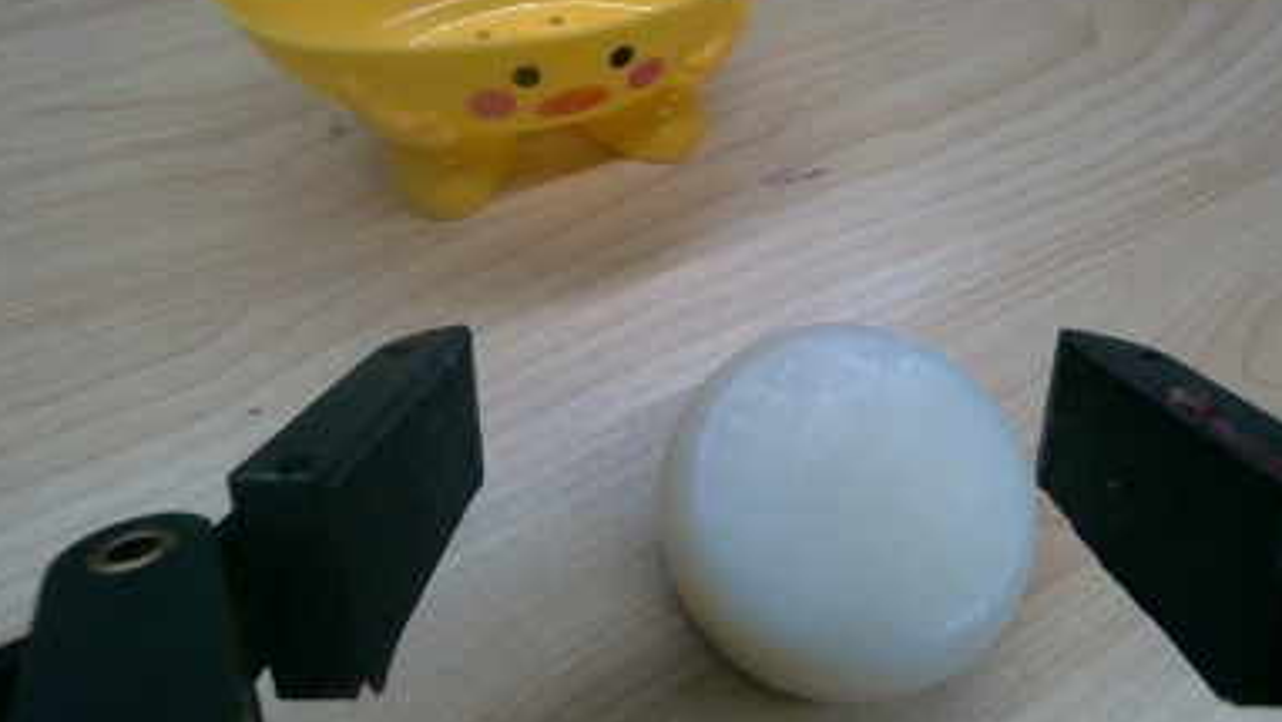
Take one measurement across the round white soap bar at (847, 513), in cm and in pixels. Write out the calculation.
True size ≈ 6.4 cm
Edges: (659, 513), (1035, 513)
Apparent size = 1035 - 659 = 376 px
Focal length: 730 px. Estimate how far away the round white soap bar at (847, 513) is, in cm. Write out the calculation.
Depth = focal length · true size / apparent size = 730 · 6.4 / 376 = 12.4 cm
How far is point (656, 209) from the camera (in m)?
0.198
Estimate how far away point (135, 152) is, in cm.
19.5
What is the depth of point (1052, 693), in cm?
13.9
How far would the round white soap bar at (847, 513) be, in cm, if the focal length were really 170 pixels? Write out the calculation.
Depth = focal length · true size / apparent size = 170 · 6.4 / 376 = 2.9 cm
